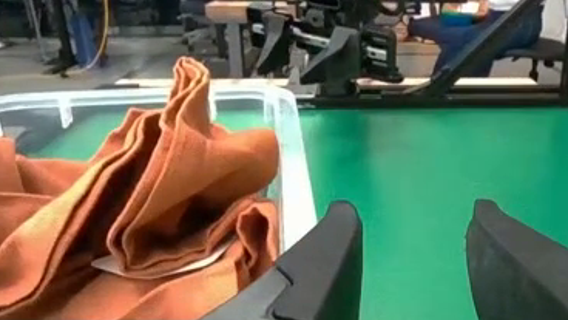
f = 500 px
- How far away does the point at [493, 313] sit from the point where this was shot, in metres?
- roughly 0.08 m
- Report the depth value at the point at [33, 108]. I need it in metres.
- roughly 0.31 m
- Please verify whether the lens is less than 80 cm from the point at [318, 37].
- yep
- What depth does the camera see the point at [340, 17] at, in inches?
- roughly 20 in
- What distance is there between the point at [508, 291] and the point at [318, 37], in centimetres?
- roughly 47 cm
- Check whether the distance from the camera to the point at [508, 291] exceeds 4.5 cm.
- yep
